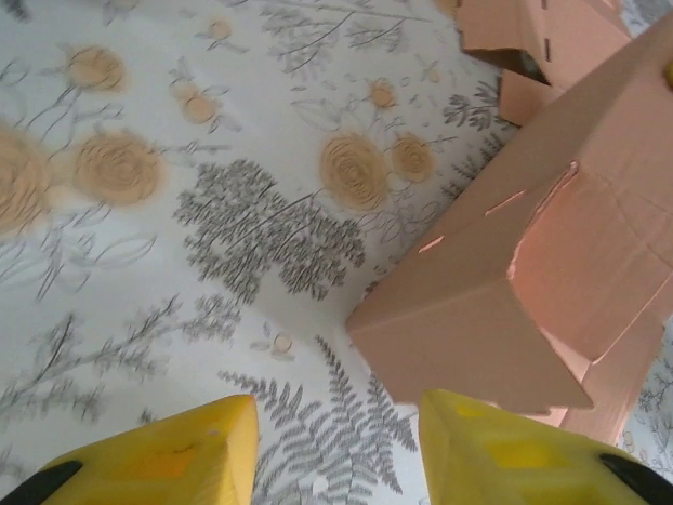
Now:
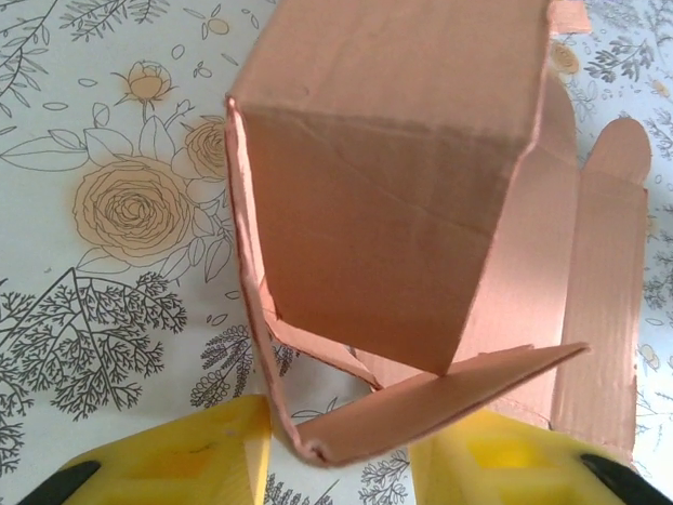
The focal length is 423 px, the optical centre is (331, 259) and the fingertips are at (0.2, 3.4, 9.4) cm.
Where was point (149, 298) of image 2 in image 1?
[347, 237]
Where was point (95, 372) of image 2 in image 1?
[306, 268]
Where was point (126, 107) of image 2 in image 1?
[366, 105]
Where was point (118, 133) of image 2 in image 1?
[358, 120]
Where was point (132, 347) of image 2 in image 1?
[329, 263]
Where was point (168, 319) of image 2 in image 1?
[353, 256]
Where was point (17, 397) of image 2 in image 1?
[262, 261]
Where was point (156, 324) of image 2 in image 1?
[346, 255]
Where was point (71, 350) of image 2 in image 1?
[297, 247]
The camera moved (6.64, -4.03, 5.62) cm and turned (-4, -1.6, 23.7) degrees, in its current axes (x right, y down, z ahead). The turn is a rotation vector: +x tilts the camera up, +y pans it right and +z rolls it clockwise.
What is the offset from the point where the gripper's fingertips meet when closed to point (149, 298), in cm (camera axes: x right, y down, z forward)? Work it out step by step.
Match in image 1: (347, 237)
Lens distortion: small
Corrected for the turn = (347, 237) rotated by (4, 1.6, -23.7) degrees = (342, 201)
Parallax in x = 342 - 149 = 193 px
Pixels from centre = 342 - 331 = 11 px
Depth = (focal length * move right - pixels from centre * move ahead) / parallax = (423 * 6.64 - 11 * 5.62) / 193 = (2808.72 - 61.82) / 193 = 2746.9 / 193 = 14.2 cm
Right of the camera = (x - centre x) * depth / focal length = (149 - 331) * 14.2 / 423 = -6.1 cm
Down from the camera = (y - centre y) * depth / focal length = (298 - 259) * 14.2 / 423 = 1.3 cm
Offset = (right, down, depth) - fingertips = (-6.1, 1.3, 14.2) - (0.2, 3.4, 9.4) = (-6.3, -2.1, 4.8) cm
Is that point where the fingertips would close? no
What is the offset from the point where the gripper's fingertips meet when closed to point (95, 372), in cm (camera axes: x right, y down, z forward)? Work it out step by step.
Match in image 1: (306, 268)
Lens distortion: small
Corrected for the turn = (306, 268) rotated by (4, 1.6, -23.7) degrees = (317, 246)
Parallax in x = 317 - 95 = 222 px
Pixels from centre = 317 - 331 = -14 px
Depth = (focal length * move right - pixels from centre * move ahead) / parallax = (423 * 6.64 - (-14) * 5.62) / 222 = (2808.72 - (-78.68)) / 222 = 2887.4 / 222 = 13.0 cm
Right of the camera = (x - centre x) * depth / focal length = (95 - 331) * 13.0 / 423 = -7.3 cm
Down from the camera = (y - centre y) * depth / focal length = (372 - 259) * 13.0 / 423 = 3.5 cm
Offset = (right, down, depth) - fingertips = (-7.3, 3.5, 13.0) - (0.2, 3.4, 9.4) = (-7.5, 0.1, 3.6) cm
Is that point where the fingertips would close? no
